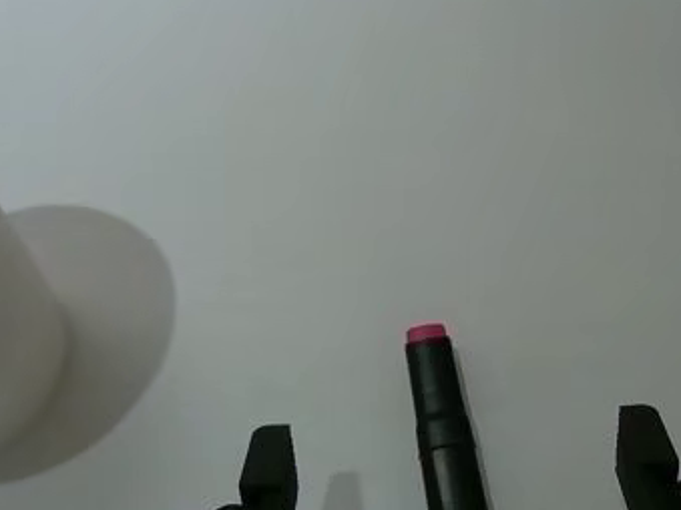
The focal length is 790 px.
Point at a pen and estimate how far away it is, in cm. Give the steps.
Position in the image: (452, 478)
Edges: (421, 470), (477, 459)
Apparent span = √((477 - 421)² + (470 - 459)²) = 57 px
Real span ≈ 1.5 cm
Distance from the camera = focal length · real span / apparent span = 790 · 1.5 / 57 = 20.8 cm
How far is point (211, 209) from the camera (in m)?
0.28
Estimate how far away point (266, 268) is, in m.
0.27
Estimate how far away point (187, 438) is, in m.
0.24
